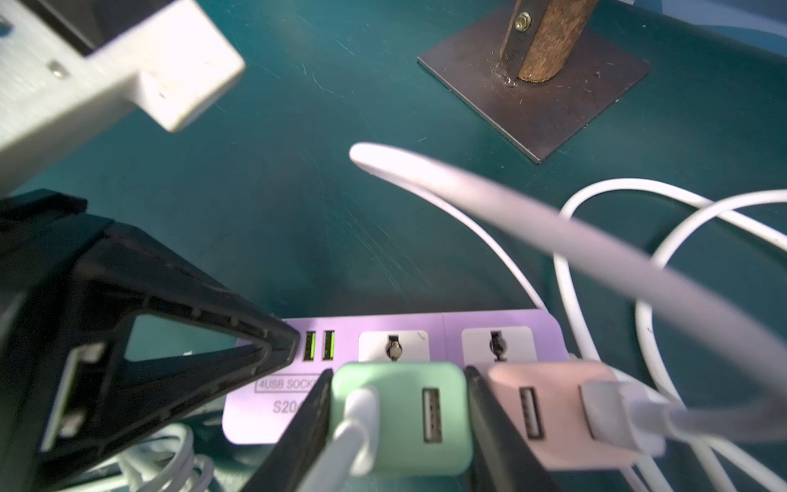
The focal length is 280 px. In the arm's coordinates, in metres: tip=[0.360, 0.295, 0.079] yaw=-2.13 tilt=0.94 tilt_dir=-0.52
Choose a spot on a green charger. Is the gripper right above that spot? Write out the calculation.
Green charger: at (405, 442)
Spot straight below the gripper: (408, 390)
Error right in the picture ≈ -0.001 m
Error up in the picture ≈ -0.013 m
Picture right, in the arm's axes = (cos(yaw), sin(yaw)) = (cos(-2.13), sin(-2.13)) = (-0.531, -0.848)
Picture up, in the arm's axes = (-sin(yaw), cos(yaw)) = (0.848, -0.531)
Move = error right × picture right + error up × picture up = -0.001 × (-0.531, -0.848) + (-0.013) × (0.848, -0.531) = (-0.010, 0.008) m
Goal = tip + move = (0.360, 0.295) + (-0.010, 0.008) = (0.350, 0.303) m
Distance to move = √((-0.010)² + 0.008²) = 0.013 m
Lined up (within 0.02 m)? 0.013 < 0.02, so yes
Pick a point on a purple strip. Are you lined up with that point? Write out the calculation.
Purple strip: at (502, 320)
Spot straight below the gripper: (408, 390)
Error right in the picture ≈ 0.048 m
Error up in the picture ≈ 0.029 m
Picture right, in the arm's axes = (cos(yaw), sin(yaw)) = (cos(-2.13), sin(-2.13)) = (-0.531, -0.848)
Picture up, in the arm's axes = (-sin(yaw), cos(yaw)) = (0.848, -0.531)
Move = error right × picture right + error up × picture up = 0.048 × (-0.531, -0.848) + 0.029 × (0.848, -0.531) = (-0.001, -0.056) m
Goal = tip + move = (0.360, 0.295) + (-0.001, -0.056) = (0.359, 0.239) m
Distance to move = √((-0.001)² + (-0.056)²) = 0.056 m
Lined up (within 0.02 m)? 0.056 ≥ 0.02, so no
